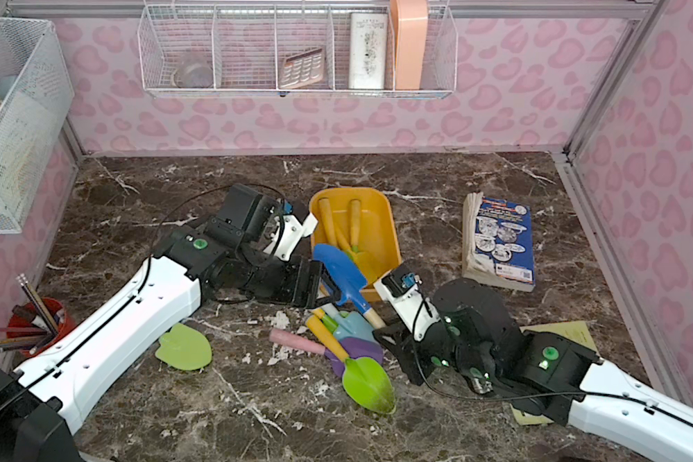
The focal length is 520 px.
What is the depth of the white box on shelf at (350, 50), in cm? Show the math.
Edge pixels: (349, 89), (350, 12)
True size ≈ 13.7 cm
Size in pixels = sqrt((350 - 349)^2 + (89 - 12)^2) = 77 px
Distance from the camera = focal length * true size / size in pixels = 520 * 13.7 / 77 = 92.5 cm
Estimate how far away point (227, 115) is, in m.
1.195
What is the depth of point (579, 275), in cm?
101.9
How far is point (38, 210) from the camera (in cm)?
113.3
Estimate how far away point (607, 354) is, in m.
0.917
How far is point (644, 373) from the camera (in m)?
0.894
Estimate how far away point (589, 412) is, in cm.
50.2
